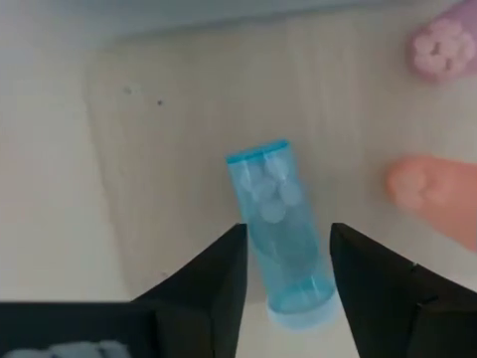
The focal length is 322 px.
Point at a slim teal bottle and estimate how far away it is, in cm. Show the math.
Pixel: (275, 229)
Endpoints: (256, 147), (310, 323)
Size in the image = √((310 - 256)² + (323 - 147)²) = 184 px
Physical size ≈ 7.0 cm
Distance from the camera = focal length × physical size / size in the image = 322 × 7.0 / 184 = 12.2 cm
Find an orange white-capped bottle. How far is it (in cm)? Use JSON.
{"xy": [454, 203], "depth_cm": 8.2}
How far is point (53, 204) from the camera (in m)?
0.126
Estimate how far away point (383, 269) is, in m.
0.071
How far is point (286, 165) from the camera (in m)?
0.114
